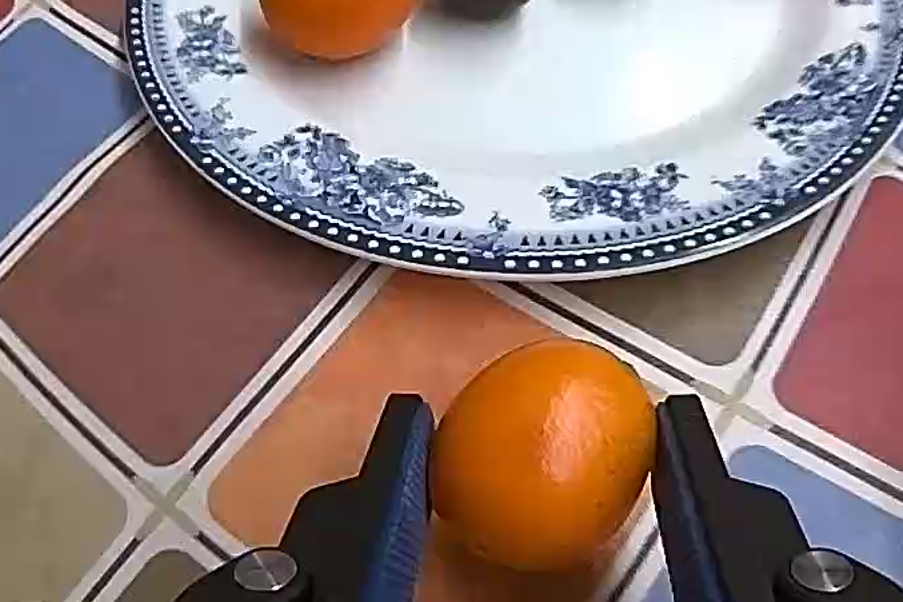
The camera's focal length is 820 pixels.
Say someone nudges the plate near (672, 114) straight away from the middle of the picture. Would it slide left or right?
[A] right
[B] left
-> A
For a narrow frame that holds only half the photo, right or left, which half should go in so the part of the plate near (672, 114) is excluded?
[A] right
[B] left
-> B
